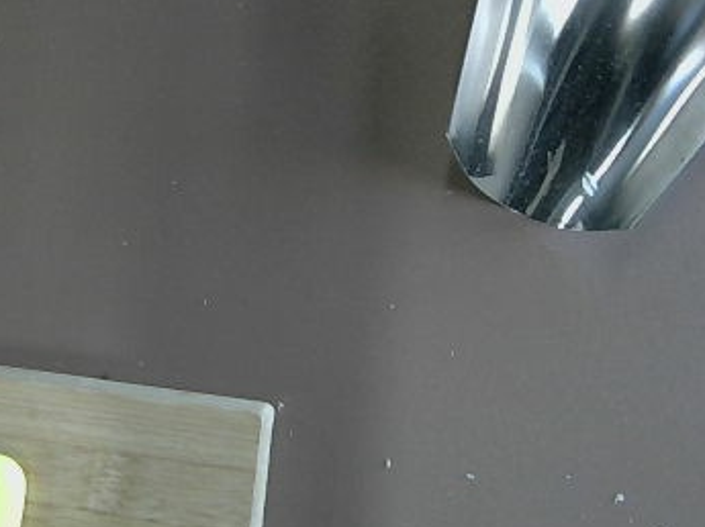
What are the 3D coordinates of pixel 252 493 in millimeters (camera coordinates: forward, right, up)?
(330, -34, -78)

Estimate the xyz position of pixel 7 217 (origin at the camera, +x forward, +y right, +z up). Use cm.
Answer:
(35.0, -12.6, 1.7)

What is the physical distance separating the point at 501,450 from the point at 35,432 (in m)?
0.16

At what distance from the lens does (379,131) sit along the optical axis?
0.33 m

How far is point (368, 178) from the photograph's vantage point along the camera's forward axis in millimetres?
332

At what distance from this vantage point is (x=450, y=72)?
0.33m

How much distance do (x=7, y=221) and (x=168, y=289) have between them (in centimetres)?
6.5

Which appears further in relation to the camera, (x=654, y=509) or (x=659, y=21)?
(x=654, y=509)

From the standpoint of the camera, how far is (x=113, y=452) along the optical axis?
13.15 inches

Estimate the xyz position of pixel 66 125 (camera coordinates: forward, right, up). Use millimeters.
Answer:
(344, -104, 50)

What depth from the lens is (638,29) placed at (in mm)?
293

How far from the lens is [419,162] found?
0.33 meters

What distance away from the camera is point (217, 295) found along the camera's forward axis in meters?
0.34

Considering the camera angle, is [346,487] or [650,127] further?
[346,487]

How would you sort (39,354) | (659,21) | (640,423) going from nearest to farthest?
(659,21), (640,423), (39,354)

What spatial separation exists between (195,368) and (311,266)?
56 mm

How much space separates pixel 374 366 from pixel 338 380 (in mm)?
14

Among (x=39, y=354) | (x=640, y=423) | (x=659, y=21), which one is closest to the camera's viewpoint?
(x=659, y=21)

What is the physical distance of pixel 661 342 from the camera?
0.32 m

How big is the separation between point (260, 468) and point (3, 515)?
88 mm

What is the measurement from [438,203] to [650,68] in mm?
84

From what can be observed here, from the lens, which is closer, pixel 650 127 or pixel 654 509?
pixel 650 127

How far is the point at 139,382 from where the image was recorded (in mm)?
348
